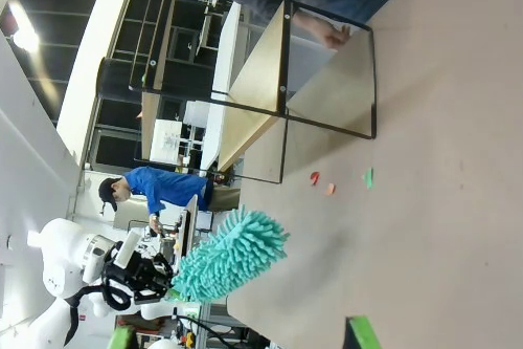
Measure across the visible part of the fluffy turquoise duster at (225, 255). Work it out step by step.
Physical size ≈ 9.6 cm
Edges: (210, 239), (249, 280)
Size in pixels = √((249 - 210)² + (280 - 239)²) = 57 px
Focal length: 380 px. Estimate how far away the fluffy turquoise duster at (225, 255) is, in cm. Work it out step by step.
Depth = focal length × physical size / size in pixels = 380 × 9.6 / 57 = 64.0 cm
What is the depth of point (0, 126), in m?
2.855
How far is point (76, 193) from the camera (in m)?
5.603
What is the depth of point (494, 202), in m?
0.294
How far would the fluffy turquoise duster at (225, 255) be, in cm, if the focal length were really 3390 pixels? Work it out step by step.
Depth = focal length × physical size / size in pixels = 3390 × 9.6 / 57 = 570.9 cm
